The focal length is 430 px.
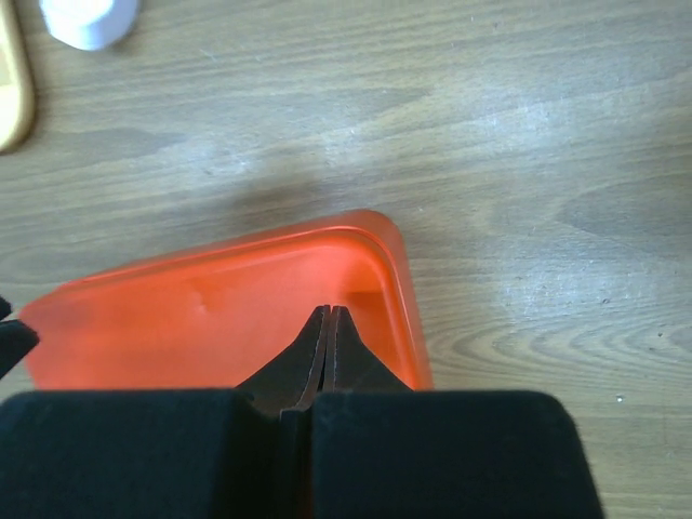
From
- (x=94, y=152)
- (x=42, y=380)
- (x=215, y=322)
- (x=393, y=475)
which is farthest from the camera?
(x=94, y=152)

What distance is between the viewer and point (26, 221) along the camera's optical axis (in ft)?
0.88

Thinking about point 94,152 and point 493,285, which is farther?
point 94,152

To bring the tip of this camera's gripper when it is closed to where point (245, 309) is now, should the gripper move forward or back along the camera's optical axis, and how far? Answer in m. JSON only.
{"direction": "forward", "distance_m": 0.027}

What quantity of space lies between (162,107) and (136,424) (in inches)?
9.47

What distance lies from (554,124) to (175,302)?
192 millimetres

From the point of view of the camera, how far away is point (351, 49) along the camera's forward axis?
20.9 centimetres

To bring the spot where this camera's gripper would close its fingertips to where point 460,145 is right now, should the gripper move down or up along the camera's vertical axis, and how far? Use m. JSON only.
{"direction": "up", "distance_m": 0.078}

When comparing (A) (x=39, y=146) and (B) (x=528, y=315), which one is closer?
(B) (x=528, y=315)

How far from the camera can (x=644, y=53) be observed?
187 mm

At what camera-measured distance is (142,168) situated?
0.803ft

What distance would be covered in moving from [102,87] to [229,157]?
0.279ft

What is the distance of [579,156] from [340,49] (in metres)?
0.13

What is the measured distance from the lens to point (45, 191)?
26.0 centimetres

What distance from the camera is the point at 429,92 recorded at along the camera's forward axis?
208 mm

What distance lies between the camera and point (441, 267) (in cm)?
22.6

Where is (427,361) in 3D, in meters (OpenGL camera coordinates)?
(0.043, -0.055, -0.232)

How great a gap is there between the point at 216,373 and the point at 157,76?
16.4cm

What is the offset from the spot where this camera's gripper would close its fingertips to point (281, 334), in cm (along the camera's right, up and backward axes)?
(-2.2, -1.0, -2.7)

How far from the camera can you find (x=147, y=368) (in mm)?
191

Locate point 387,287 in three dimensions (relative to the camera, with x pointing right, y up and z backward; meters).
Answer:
(0.015, -0.010, -0.162)

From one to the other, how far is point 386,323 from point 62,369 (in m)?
0.16

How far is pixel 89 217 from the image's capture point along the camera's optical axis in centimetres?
25.9

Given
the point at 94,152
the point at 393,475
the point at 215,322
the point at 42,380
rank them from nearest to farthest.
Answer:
the point at 393,475 → the point at 215,322 → the point at 42,380 → the point at 94,152

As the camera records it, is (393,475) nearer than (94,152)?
Yes

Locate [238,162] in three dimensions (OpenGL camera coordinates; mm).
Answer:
(-61, 55, -233)

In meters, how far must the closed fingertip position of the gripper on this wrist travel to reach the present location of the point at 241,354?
0.06
